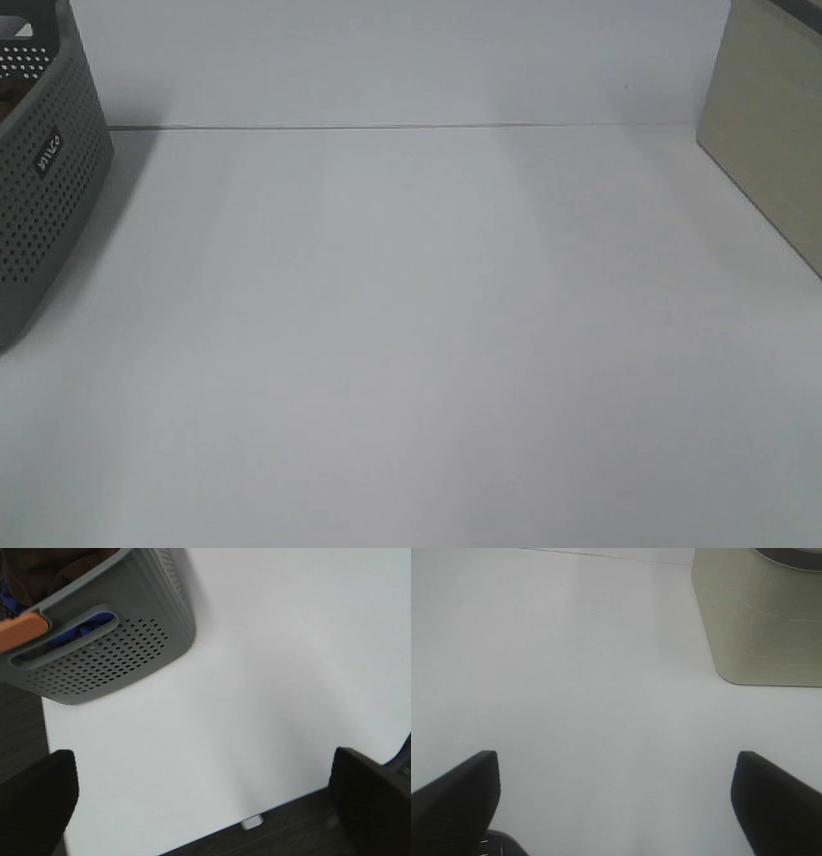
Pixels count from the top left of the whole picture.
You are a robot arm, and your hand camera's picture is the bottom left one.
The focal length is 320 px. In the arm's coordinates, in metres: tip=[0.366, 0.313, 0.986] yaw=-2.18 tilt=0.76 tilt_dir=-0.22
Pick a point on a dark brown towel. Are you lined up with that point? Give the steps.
Dark brown towel: pixel (39, 570)
Going straight down, the gripper lands at: (276, 788)
Error right in the picture ≈ -0.274 m
Error up in the picture ≈ 0.267 m
Picture right, in the arm's axes = (cos(yaw), sin(yaw)) = (cos(-2.18), sin(-2.18)) = (-0.572, -0.820)
Picture up, in the arm's axes = (-sin(yaw), cos(yaw)) = (0.820, -0.572)
Move = error right × picture right + error up × picture up = -0.274 × (-0.572, -0.820) + 0.267 × (0.820, -0.572) = (0.376, 0.072) m
New position = tip + move = (0.366, 0.313) + (0.376, 0.072) = (0.742, 0.385) m
Distance to move = √(0.376² + 0.072²) = 0.383 m
Lined up (within 0.02 m)? 0.383 ≥ 0.02, so no
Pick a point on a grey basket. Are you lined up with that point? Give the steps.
Grey basket: pixel (116, 657)
Going straight down, the gripper lands at: (276, 788)
Error right in the picture ≈ -0.171 m
Error up in the picture ≈ 0.148 m
Picture right, in the arm's axes = (cos(yaw), sin(yaw)) = (cos(-2.18), sin(-2.18)) = (-0.572, -0.820)
Picture up, in the arm's axes = (-sin(yaw), cos(yaw)) = (0.820, -0.572)
Move = error right × picture right + error up × picture up = -0.171 × (-0.572, -0.820) + 0.148 × (0.820, -0.572) = (0.219, 0.056) m
New position = tip + move = (0.366, 0.313) + (0.219, 0.056) = (0.585, 0.369) m
Distance to move = √(0.219² + 0.056²) = 0.226 m
Lined up (within 0.02 m)? 0.226 ≥ 0.02, so no
